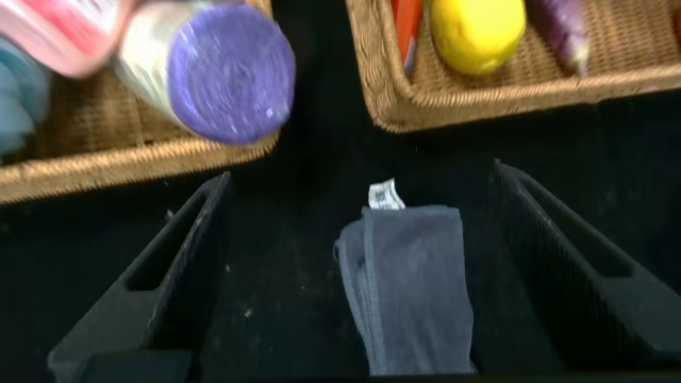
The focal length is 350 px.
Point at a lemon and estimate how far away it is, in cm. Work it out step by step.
Position in the image: (476, 26)
Edges: (432, 37), (520, 37)
Span in pixels = 520 − 432 = 88 px
Physical span ≈ 6.2 cm
Distance from the camera = focal length × physical span / span in pixels = 350 × 6.2 / 88 = 24.7 cm
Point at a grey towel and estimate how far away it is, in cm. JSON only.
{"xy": [400, 246], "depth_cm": 26.1}
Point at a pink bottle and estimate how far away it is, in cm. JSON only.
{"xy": [67, 31], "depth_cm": 16.3}
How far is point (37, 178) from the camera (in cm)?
17.9
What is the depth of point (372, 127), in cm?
28.5
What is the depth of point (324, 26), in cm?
28.7
